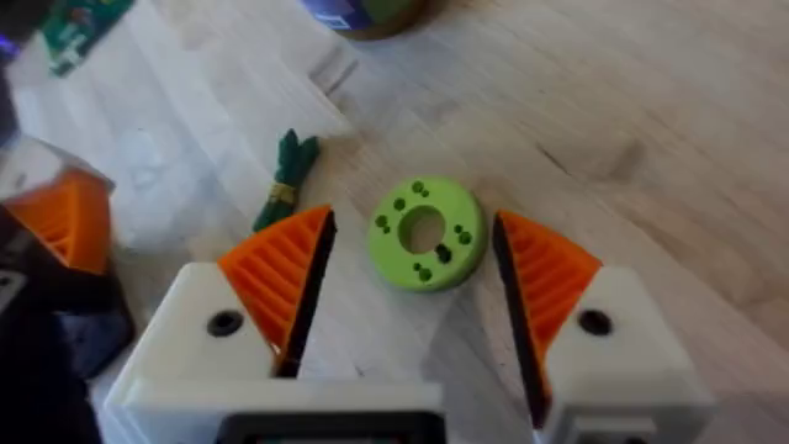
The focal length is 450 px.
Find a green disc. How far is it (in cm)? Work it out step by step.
Pixel: (423, 271)
Opposite edges: (427, 178), (427, 290)
Apparent size = 290 - 178 = 112 px
Real size ≈ 8.6 cm
Depth = focal length · real size / apparent size = 450 · 8.6 / 112 = 34.6 cm
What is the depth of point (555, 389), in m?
0.127
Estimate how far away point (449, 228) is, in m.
0.328
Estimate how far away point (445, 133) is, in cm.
37.8
